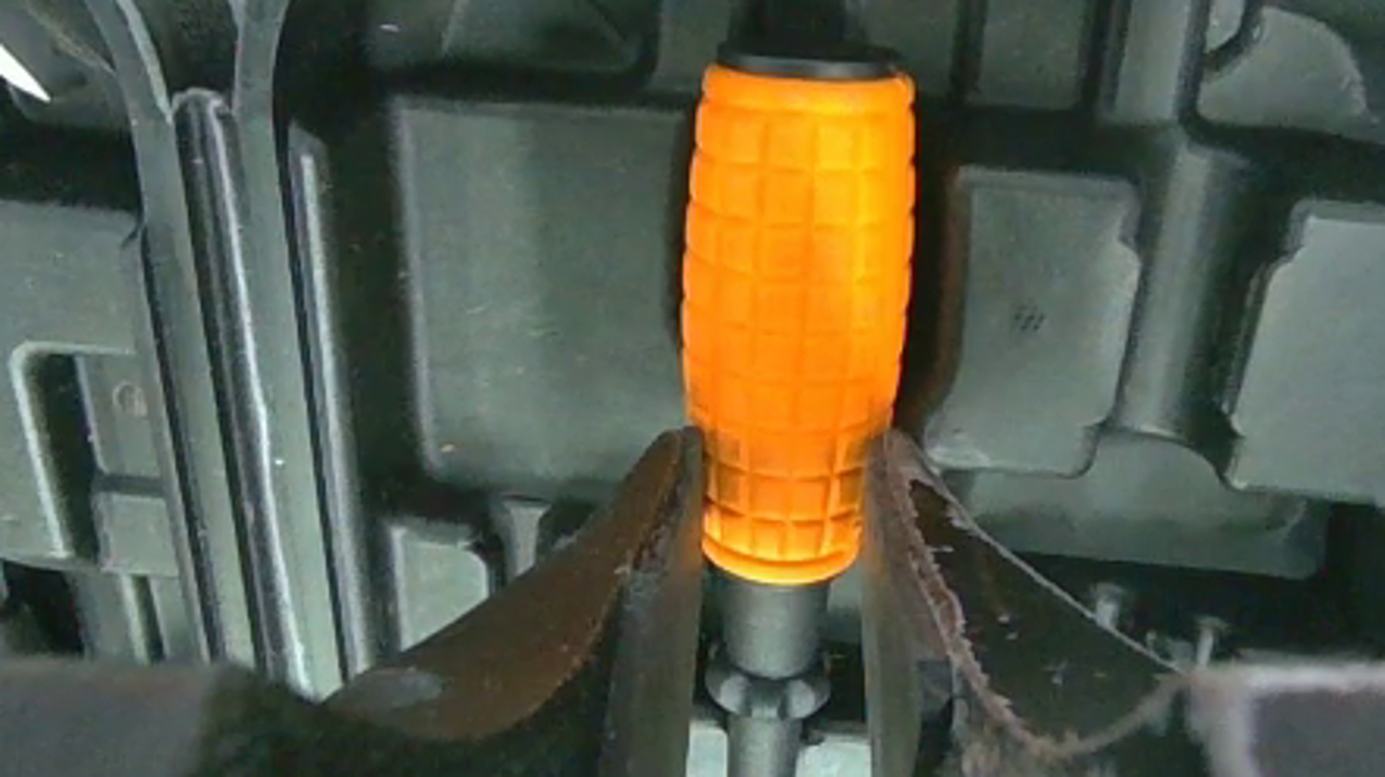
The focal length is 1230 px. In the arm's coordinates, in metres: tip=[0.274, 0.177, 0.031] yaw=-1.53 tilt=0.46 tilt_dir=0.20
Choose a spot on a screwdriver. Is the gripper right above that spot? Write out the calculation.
Screwdriver: at (794, 277)
Spot straight below the gripper: (782, 458)
Gap right in the image ≈ 0.002 m
Gap up in the image ≈ 0.027 m
Image right, in the arm's axes = (cos(yaw), sin(yaw)) = (cos(-1.53), sin(-1.53)) = (0.041, -0.999)
Image up, in the arm's axes = (-sin(yaw), cos(yaw)) = (0.999, 0.041)
Move = gap right * image right + gap up * image up = 0.002 * (0.041, -0.999) + 0.027 * (0.999, 0.041) = (0.027, -0.001) m
Goal = tip + move = (0.274, 0.177) + (0.027, -0.001) = (0.301, 0.176) m
Length of the move = sqrt(0.027^2 + (-0.001)^2) = 0.027 m
Lined up (within 0.02 m)? 0.027 >= 0.02, so no
